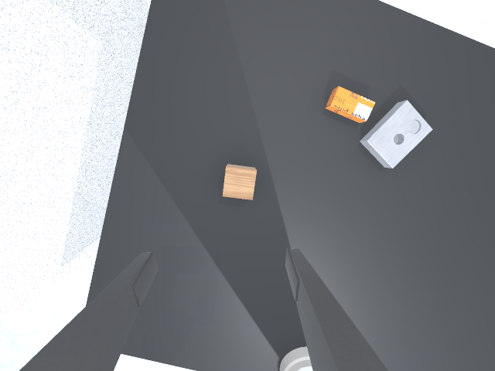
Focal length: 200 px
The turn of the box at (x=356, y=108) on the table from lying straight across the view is 21 deg.
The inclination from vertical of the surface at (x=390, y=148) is 90 deg.
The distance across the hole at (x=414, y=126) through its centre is 0.8 inches.
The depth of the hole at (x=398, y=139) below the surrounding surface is 0.4 inches.
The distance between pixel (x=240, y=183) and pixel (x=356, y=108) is 7.3 inches.
